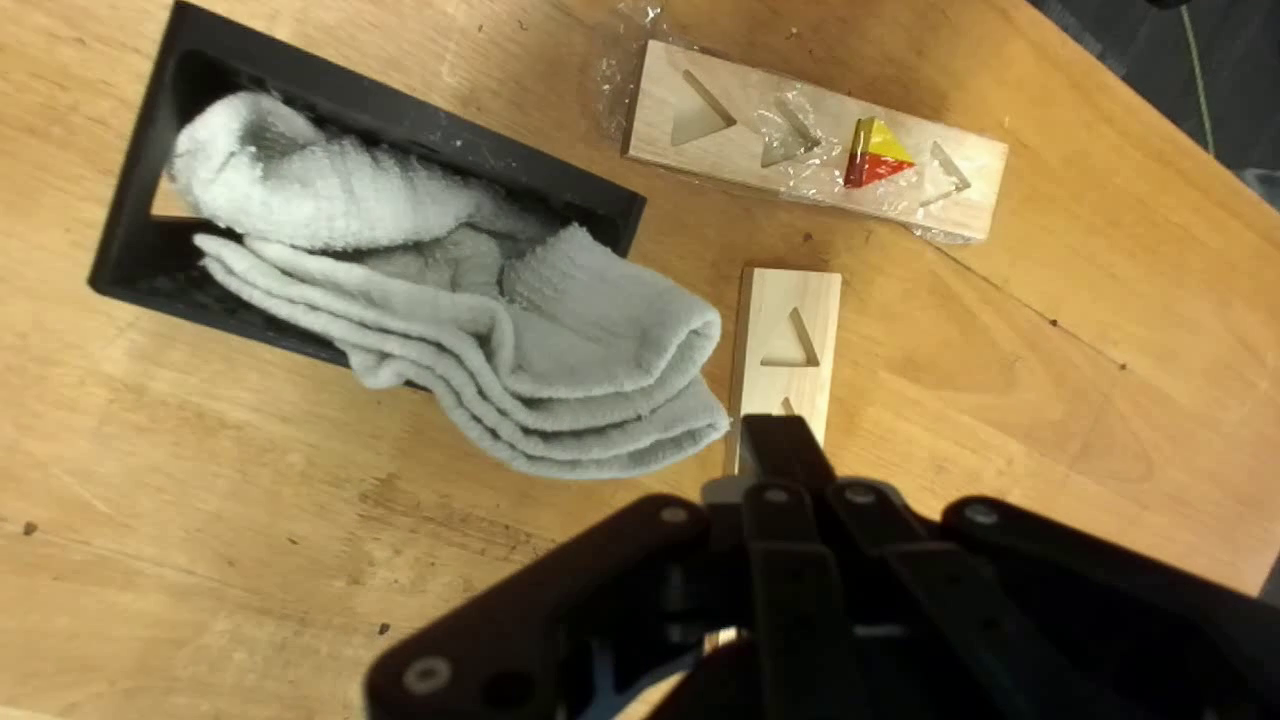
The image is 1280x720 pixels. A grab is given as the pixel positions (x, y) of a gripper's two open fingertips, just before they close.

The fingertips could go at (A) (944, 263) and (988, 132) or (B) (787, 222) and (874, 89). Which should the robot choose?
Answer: B

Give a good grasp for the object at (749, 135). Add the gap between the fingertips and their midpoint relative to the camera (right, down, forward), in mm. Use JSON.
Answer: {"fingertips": [[803, 225], [839, 76]], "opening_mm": 77, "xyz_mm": [92, -110, 381]}

